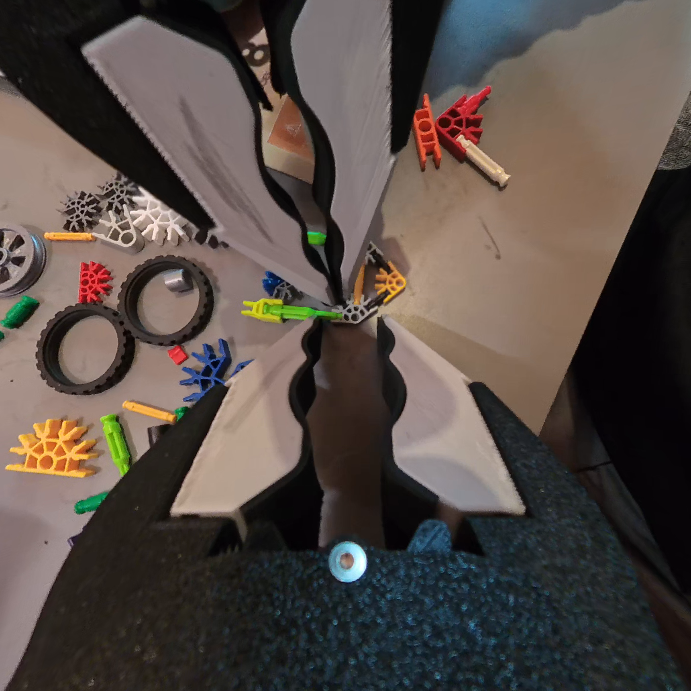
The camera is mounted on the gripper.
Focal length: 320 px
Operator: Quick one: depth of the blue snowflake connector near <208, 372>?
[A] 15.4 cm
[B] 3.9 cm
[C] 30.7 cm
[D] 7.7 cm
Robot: [A] 15.4 cm
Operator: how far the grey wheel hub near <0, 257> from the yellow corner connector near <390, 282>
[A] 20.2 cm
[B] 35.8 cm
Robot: [A] 20.2 cm
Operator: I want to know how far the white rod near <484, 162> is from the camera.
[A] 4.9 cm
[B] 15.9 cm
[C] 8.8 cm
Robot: [B] 15.9 cm
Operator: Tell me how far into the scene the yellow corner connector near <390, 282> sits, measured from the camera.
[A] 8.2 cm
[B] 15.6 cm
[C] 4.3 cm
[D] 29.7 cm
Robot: [B] 15.6 cm
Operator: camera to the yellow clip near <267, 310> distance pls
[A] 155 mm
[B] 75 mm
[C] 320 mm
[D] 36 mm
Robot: [A] 155 mm
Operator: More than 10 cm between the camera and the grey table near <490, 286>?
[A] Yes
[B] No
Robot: [A] Yes
